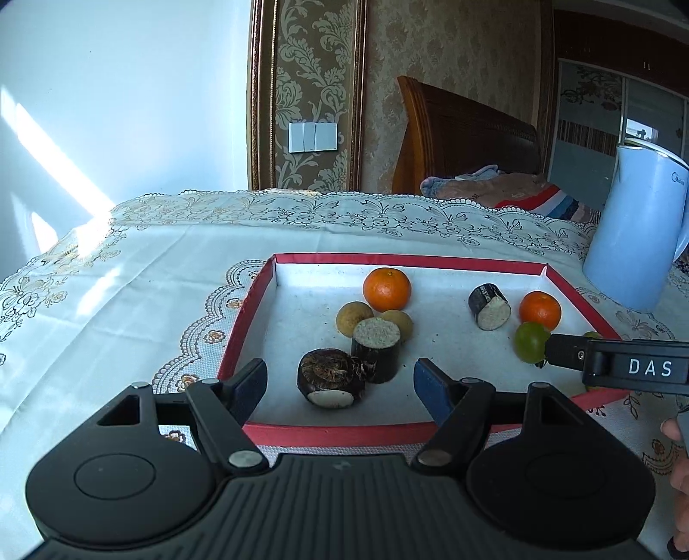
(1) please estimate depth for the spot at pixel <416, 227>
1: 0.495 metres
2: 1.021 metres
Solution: 1
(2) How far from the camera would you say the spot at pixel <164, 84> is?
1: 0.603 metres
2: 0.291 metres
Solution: 1
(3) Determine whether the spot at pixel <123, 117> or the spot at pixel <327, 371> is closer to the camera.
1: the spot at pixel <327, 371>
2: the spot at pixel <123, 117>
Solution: 1
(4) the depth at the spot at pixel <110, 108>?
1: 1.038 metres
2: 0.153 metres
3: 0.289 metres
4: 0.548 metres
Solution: 4
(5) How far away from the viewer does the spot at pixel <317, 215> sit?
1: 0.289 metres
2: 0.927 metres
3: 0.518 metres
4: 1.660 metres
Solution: 3
